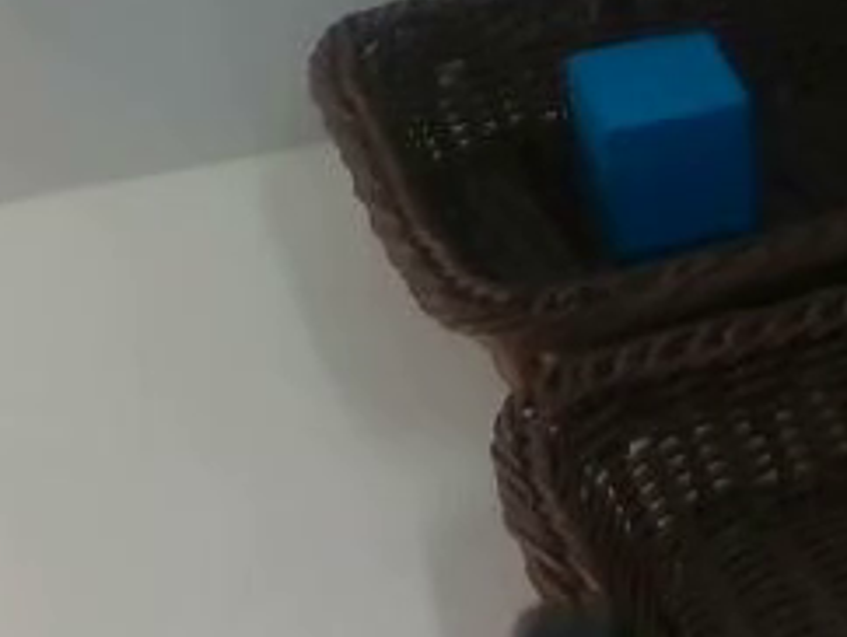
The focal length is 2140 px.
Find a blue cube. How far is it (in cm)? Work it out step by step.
Position in the image: (659, 103)
Edges: (584, 159), (752, 126)
Apparent size = √((752 - 584)² + (159 - 126)²) = 171 px
True size ≈ 5.4 cm
Distance = focal length × true size / apparent size = 2140 × 5.4 / 171 = 67.6 cm
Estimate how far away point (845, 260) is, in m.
0.61
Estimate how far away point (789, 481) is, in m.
0.60
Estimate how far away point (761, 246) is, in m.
0.61
